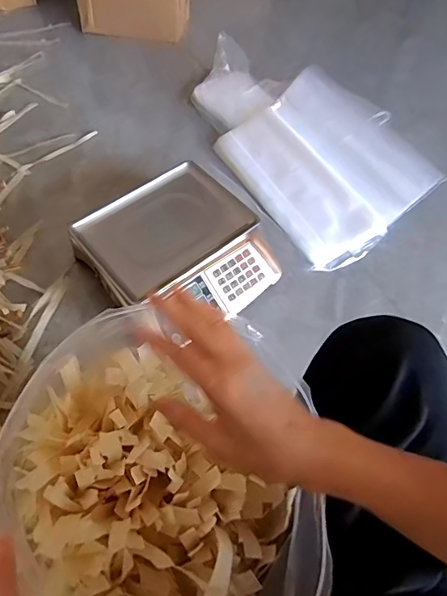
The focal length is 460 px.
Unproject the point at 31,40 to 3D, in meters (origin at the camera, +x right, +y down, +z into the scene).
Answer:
(-0.629, -0.850, 1.416)

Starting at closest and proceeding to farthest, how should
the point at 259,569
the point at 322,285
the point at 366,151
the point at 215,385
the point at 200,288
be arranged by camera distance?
the point at 215,385, the point at 259,569, the point at 200,288, the point at 322,285, the point at 366,151

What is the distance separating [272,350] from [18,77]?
112.5 centimetres

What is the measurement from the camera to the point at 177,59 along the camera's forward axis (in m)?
1.404

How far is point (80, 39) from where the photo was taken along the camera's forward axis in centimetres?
150.3

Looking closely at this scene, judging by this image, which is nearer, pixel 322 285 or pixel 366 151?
pixel 322 285

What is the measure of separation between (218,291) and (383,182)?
507mm

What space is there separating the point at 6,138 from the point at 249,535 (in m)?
1.160

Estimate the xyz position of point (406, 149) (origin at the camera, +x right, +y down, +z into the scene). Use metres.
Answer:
(0.435, -0.364, 1.145)

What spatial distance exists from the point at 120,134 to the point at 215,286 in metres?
0.771

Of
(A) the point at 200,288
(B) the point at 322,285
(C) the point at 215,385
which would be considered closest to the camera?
(C) the point at 215,385

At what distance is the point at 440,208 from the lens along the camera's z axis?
3.702 ft

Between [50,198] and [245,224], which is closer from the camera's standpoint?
[245,224]

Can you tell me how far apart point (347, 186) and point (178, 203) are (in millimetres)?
442

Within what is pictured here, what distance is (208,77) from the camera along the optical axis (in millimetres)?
1344

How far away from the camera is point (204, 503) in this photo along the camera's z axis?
20.13 inches

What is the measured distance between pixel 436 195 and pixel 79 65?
3.815ft

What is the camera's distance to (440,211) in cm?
112.7

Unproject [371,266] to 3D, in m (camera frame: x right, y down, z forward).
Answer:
(0.323, -0.074, 1.066)

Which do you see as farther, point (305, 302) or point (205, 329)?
point (305, 302)

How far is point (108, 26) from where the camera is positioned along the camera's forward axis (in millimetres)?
1471

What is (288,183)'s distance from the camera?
1153 millimetres

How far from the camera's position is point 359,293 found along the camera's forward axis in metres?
1.044
